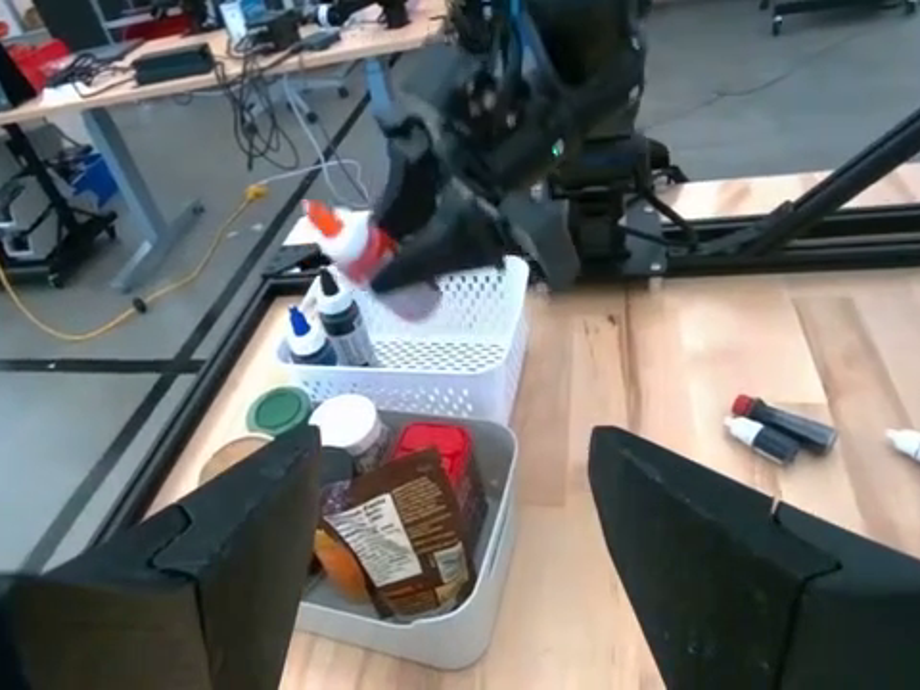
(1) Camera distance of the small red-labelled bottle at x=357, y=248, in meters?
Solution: 0.360m
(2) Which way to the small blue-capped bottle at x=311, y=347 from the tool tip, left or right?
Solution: left
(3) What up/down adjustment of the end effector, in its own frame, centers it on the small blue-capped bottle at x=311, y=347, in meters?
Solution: 0.114m down
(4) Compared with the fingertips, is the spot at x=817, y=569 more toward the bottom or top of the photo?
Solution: bottom
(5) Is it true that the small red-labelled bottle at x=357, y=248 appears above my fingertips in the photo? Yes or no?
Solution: yes
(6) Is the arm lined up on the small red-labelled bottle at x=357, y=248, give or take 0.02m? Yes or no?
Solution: no
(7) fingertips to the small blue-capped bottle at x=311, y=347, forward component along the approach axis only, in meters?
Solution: 0.377m
